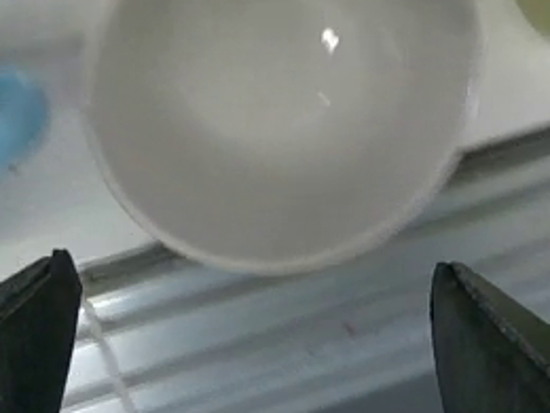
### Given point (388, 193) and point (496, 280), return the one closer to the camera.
point (388, 193)

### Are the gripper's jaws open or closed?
The gripper is open, with its two fingers spread well apart.

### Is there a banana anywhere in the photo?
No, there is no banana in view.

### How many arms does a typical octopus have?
A typical octopus has eight arms.

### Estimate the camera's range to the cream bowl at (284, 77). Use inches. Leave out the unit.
11.8

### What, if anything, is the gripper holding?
Nothing

